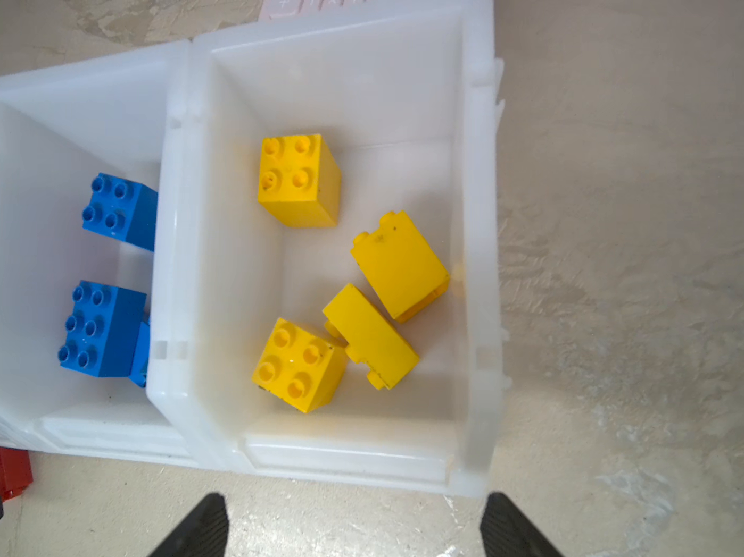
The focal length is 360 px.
If someone meant to list the blue lego seen at (121,209) and the yellow lego seen at (298,174) from right to left but mistakenly went left to right, which would they name first, the yellow lego seen at (298,174) or the blue lego seen at (121,209)? -> the blue lego
Counting the yellow lego seen at (298,174) and the small blue brick seen at (103,324), how many lie further left in the image than the small blue brick seen at (103,324): none or one? -> none
Suppose the blue lego seen at (121,209) and a cup placed at the exact middle of the image trade positions. Which way does the blue lego seen at (121,209) travel, right or left? -> right
To push the small blue brick seen at (103,324) off the nearer of the photo's left and right edges, which side of it do I poke, left or right? -> right
